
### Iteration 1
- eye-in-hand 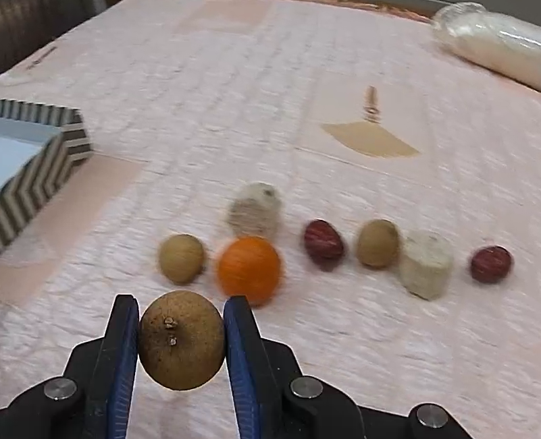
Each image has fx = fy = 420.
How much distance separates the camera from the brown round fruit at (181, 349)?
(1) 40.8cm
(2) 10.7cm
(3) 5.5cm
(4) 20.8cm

2

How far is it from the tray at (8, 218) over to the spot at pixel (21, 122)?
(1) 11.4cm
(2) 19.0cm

1


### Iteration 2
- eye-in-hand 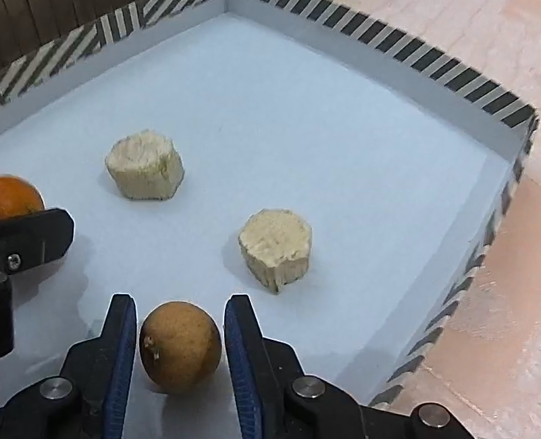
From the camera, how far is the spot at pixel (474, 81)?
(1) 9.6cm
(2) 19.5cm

2


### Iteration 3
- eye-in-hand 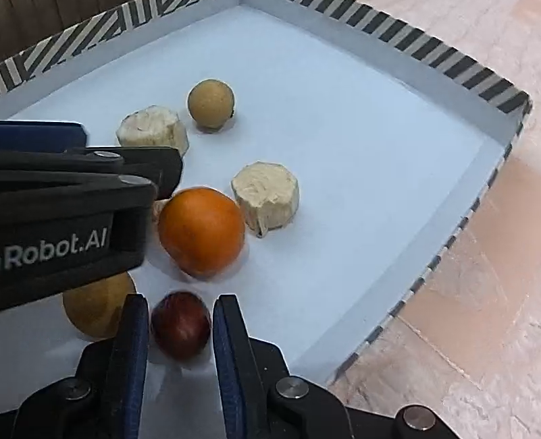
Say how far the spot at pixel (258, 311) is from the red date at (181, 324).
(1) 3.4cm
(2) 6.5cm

1

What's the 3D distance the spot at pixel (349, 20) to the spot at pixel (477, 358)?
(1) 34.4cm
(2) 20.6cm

2

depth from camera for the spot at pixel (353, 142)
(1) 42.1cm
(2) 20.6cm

2

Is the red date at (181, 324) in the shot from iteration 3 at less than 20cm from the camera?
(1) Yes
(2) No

1


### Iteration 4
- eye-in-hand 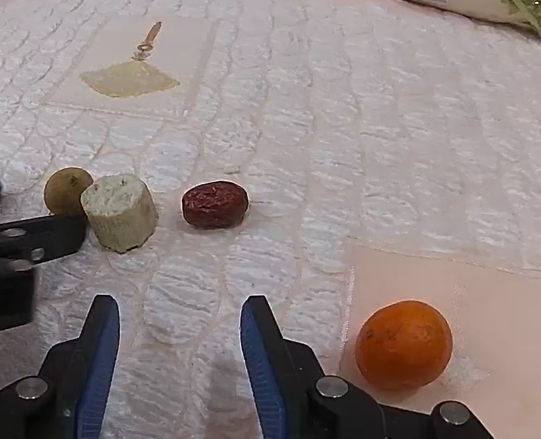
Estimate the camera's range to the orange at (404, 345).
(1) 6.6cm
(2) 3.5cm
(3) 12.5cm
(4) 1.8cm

3

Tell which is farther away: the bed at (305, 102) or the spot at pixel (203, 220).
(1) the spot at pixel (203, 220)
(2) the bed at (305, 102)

2

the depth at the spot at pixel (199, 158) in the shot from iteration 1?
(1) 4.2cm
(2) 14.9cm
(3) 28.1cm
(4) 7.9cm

3

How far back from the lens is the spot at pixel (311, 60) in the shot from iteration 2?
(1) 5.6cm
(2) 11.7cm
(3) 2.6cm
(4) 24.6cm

4

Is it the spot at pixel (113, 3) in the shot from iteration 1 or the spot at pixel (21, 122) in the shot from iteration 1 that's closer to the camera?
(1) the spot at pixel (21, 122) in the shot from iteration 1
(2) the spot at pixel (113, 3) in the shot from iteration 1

1

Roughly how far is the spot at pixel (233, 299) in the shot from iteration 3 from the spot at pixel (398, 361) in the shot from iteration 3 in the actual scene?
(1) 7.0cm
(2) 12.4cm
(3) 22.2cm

1

